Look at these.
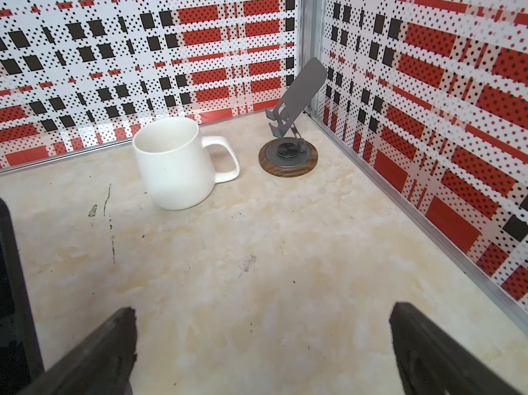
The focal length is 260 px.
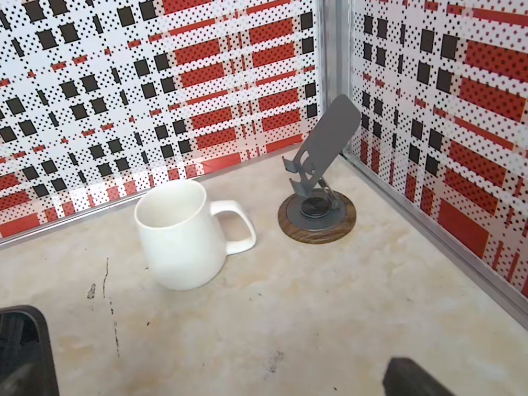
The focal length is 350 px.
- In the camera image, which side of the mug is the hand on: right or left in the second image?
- right
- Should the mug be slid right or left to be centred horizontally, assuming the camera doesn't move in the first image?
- right
